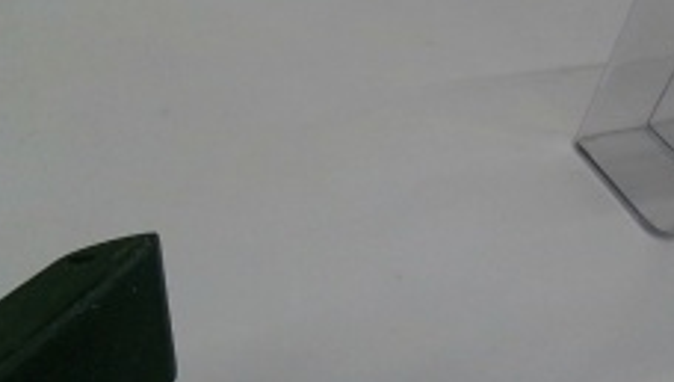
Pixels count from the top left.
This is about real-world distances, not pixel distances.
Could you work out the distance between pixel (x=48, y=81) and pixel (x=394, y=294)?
14.7 cm
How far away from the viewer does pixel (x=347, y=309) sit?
18.4 cm
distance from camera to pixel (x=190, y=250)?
19.6 cm
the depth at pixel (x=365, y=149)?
23.7 cm
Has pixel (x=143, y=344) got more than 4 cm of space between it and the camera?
yes
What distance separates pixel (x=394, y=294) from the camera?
19.0 cm
